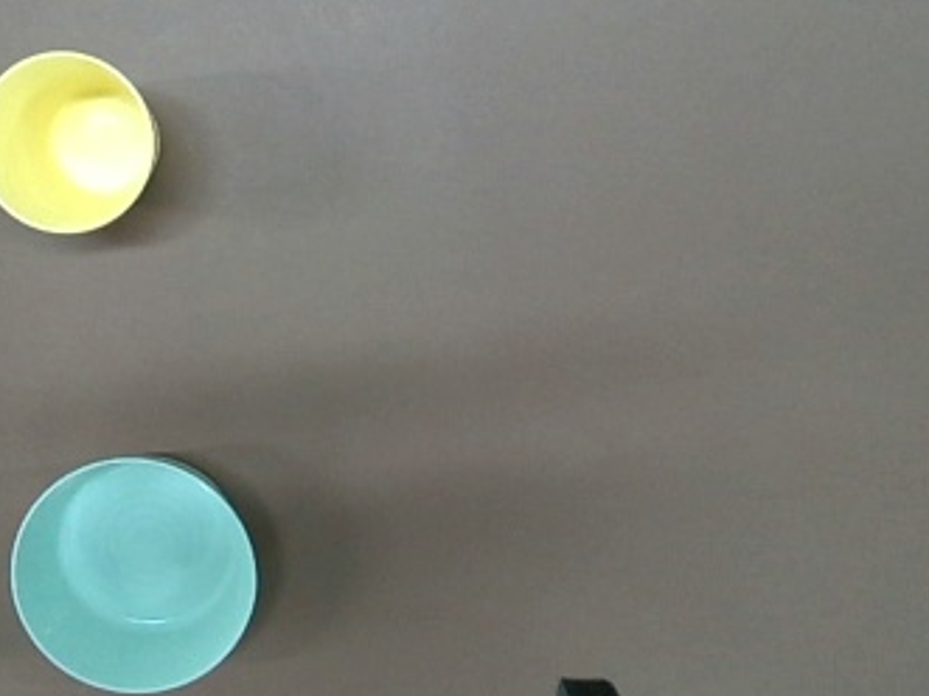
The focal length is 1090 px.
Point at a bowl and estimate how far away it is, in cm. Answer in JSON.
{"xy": [133, 576], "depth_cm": 58.3}
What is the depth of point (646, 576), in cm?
57.5
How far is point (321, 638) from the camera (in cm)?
58.5
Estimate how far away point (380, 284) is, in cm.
55.4
